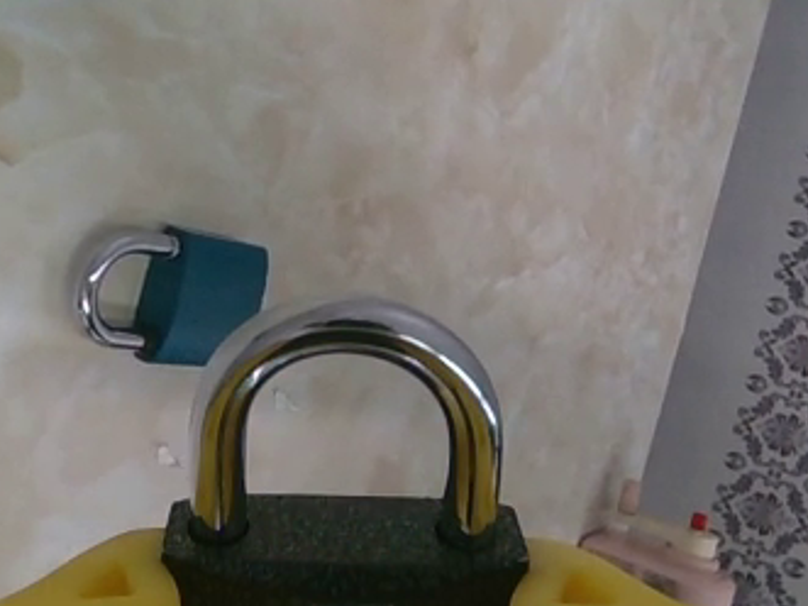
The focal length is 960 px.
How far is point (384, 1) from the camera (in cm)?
32.5
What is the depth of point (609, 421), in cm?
59.6
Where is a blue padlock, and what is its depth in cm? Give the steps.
Position in the image: (201, 292)
Edges: (156, 363), (183, 231)
Size in pixels = sqrt((183 - 156)^2 + (363 - 231)^2) = 135 px
Real size: about 3.6 cm
Distance = focal length * real size / size in pixels = 960 * 3.6 / 135 = 25.6 cm
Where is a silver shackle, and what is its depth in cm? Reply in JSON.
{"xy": [377, 328], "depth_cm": 7.6}
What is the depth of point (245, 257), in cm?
27.4
